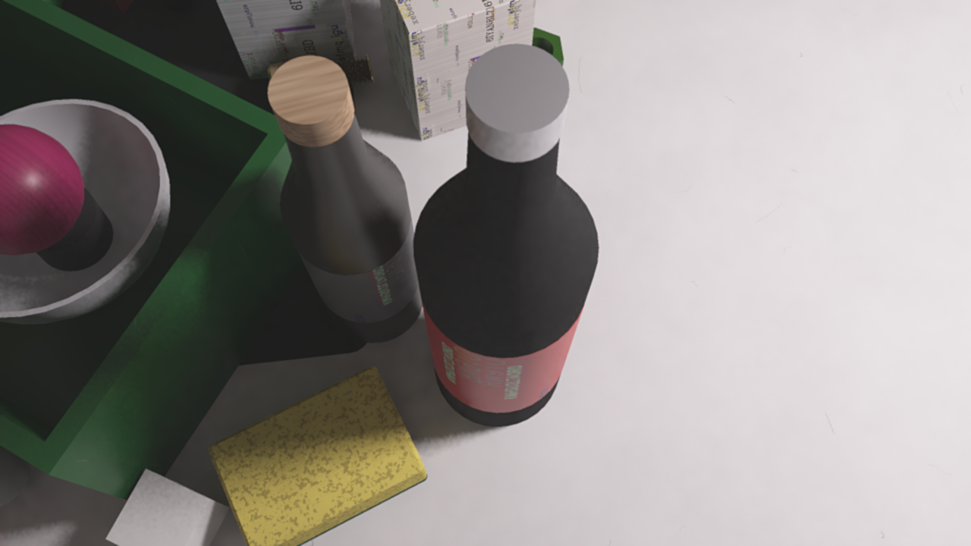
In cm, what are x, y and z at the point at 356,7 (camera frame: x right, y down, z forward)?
(-9.1, -18.9, 62.8)

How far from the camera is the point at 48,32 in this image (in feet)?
1.599

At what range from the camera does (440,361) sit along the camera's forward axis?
44.1 cm

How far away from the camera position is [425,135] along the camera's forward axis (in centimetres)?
58.4

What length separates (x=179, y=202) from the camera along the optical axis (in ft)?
1.855

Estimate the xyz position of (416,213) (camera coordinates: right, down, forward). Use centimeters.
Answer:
(-4.4, -3.8, 57.0)

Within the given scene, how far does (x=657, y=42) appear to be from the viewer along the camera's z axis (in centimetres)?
61.9

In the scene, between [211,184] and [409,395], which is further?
[211,184]

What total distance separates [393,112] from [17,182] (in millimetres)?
249

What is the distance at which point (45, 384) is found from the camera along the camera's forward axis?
522 millimetres

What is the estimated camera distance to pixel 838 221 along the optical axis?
22.44 inches

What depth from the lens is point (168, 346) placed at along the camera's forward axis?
1.431 ft

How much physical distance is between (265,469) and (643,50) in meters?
0.375

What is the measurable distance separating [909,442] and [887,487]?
0.031 m

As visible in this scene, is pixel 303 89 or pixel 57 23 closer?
pixel 303 89

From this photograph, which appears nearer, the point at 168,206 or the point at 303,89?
the point at 303,89

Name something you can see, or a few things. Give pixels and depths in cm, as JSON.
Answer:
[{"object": "bottle", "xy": [344, 205], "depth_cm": 38.3}]

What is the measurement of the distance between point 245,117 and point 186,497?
0.661ft
